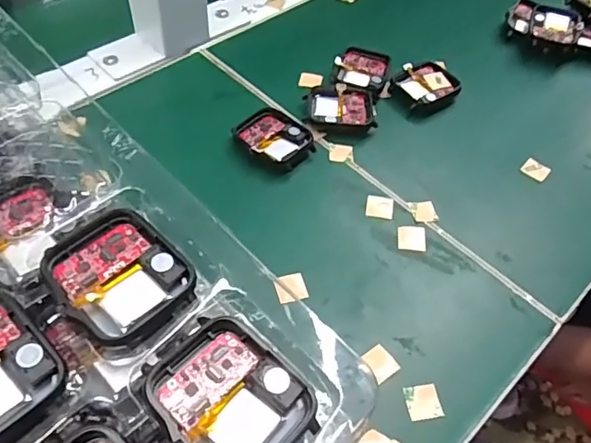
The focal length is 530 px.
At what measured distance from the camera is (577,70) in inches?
15.95

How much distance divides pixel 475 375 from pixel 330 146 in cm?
16.1

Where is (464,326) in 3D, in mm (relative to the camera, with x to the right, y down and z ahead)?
(86, 53, 268)

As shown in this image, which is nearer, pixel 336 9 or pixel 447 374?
pixel 447 374

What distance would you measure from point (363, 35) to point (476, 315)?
0.807 ft

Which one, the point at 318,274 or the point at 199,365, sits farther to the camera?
the point at 318,274

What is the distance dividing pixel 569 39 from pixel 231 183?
28.4 cm

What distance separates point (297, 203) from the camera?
31.3cm

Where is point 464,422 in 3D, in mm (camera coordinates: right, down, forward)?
(76, 90, 236)

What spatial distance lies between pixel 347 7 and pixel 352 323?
0.289 meters

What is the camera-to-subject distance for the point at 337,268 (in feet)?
0.940

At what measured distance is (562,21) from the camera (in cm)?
41.1

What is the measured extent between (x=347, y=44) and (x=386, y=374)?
0.266m

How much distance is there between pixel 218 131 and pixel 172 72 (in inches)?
2.72

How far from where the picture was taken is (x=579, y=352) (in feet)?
2.311

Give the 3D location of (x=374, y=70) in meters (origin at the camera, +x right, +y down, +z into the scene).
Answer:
(0.056, -0.108, 0.377)

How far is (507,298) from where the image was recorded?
10.94 inches

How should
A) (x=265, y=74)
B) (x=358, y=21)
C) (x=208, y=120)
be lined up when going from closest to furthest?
1. (x=208, y=120)
2. (x=265, y=74)
3. (x=358, y=21)

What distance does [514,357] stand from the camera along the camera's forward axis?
0.257 m

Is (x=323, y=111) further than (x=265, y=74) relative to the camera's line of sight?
No

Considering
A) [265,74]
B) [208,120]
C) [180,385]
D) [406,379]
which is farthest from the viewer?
[265,74]

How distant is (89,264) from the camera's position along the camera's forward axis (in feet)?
0.576

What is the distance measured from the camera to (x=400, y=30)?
420mm
